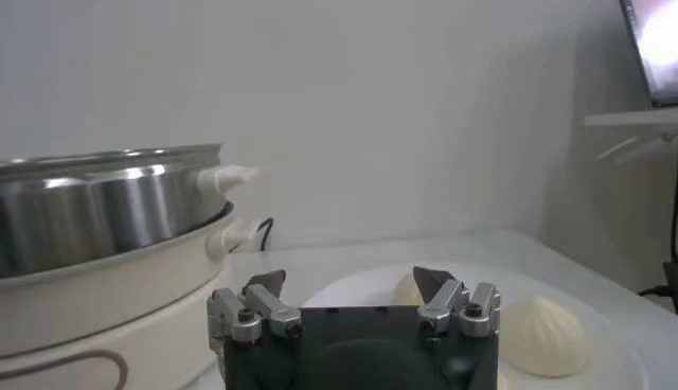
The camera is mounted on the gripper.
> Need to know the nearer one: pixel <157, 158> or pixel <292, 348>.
Pixel <292, 348>.
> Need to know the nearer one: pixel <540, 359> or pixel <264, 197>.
Pixel <540, 359>.
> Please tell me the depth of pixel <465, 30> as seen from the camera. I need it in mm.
666 millimeters.
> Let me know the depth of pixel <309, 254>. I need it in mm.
678 millimeters.
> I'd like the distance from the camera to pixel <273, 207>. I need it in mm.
696 millimeters.
